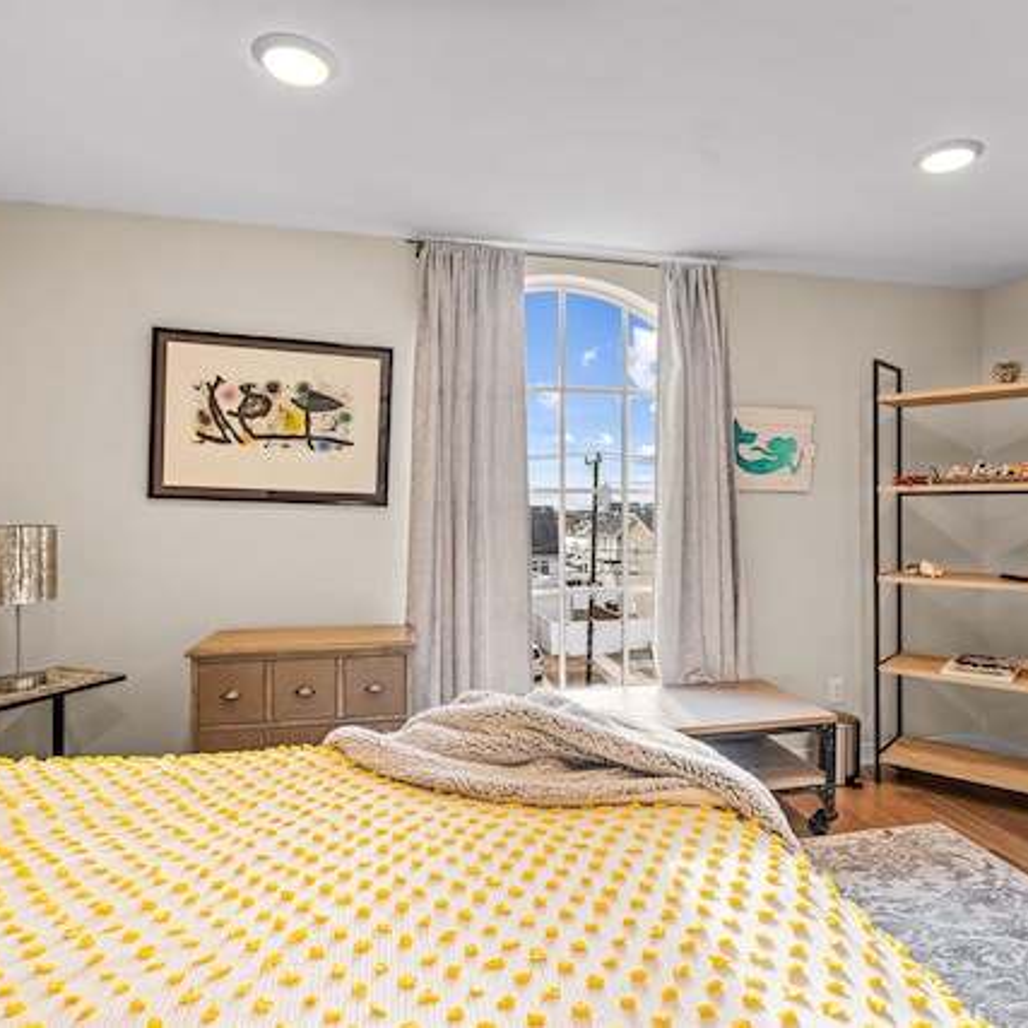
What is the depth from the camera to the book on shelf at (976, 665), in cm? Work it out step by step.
Edge pixels: (945, 662), (1020, 671)
Actual span parallel to the image plane ≈ 33.9 cm
Span in pixels = sqrt((1020 - 945)^2 + (671 - 662)^2) = 76 px
Focal length ≈ 750 px
Distance from the camera = focal length * actual span / span in pixels = 750 * 33.9 / 76 = 334.5 cm
